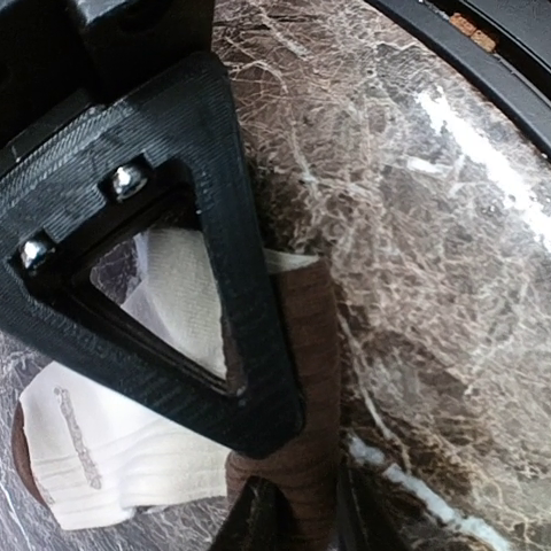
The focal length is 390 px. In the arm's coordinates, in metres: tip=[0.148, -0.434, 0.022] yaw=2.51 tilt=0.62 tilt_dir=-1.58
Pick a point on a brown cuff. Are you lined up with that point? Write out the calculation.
Brown cuff: pixel (310, 346)
Spot straight below the gripper: (307, 485)
Error right in the picture: about 0.004 m
Error up in the picture: about 0.038 m
Picture right, in the arm's axes = (cos(yaw), sin(yaw)) = (cos(2.51), sin(2.51)) = (-0.807, 0.590)
Picture up, in the arm's axes = (-sin(yaw), cos(yaw)) = (-0.590, -0.807)
Move = error right * picture right + error up * picture up = 0.004 * (-0.807, 0.590) + 0.038 * (-0.590, -0.807) = (-0.026, -0.028) m
Goal = tip + move = (0.148, -0.434) + (-0.026, -0.028) = (0.122, -0.462) m
Length of the move = sqrt((-0.026)^2 + (-0.028)^2) = 0.038 m
Lined up (within 0.02 m)? 0.038 >= 0.02, so no
